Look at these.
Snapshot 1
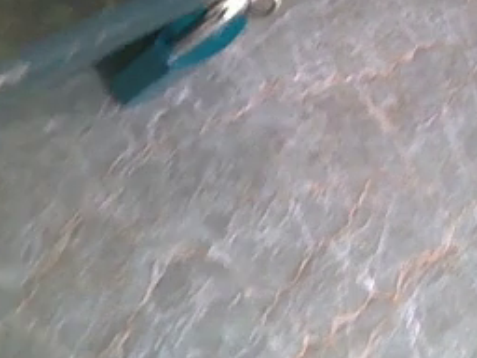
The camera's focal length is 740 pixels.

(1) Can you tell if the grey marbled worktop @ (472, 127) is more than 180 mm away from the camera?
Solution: yes
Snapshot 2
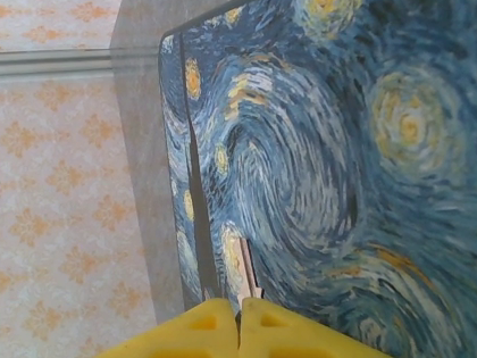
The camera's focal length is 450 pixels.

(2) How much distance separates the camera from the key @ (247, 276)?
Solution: approximately 119 mm
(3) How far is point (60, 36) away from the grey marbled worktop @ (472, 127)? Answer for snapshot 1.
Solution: approximately 186 mm
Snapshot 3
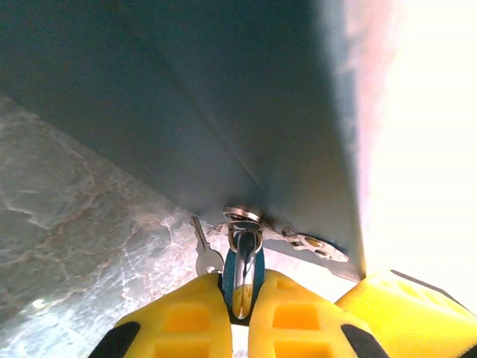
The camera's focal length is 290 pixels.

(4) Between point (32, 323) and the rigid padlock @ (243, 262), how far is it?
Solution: approximately 61 mm
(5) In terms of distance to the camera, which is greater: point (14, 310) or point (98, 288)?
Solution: point (98, 288)
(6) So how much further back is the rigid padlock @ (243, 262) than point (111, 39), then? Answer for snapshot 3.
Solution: approximately 35 mm
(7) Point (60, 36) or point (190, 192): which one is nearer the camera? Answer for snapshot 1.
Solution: point (60, 36)
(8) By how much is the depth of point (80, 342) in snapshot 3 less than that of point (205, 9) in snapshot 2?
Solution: 217 mm
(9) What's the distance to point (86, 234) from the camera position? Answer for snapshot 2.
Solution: approximately 721 mm
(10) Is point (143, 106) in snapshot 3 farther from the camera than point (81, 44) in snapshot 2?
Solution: no
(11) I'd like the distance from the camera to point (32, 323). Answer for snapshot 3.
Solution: approximately 80 mm
